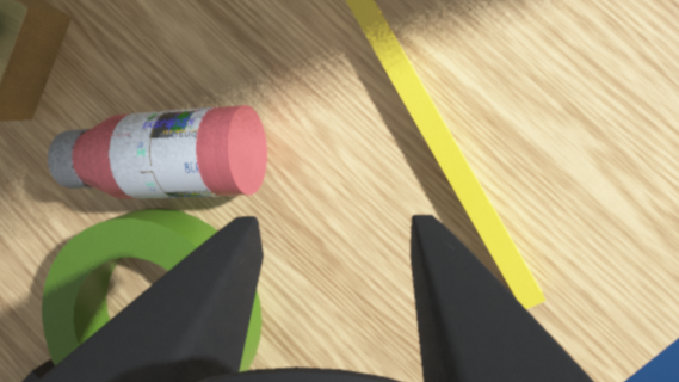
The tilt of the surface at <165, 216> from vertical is 0 degrees.
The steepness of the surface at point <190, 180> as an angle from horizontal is 32 degrees.
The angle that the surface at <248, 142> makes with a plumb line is 0 degrees.
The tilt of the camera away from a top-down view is 18 degrees.
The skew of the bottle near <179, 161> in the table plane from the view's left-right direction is 4 degrees.
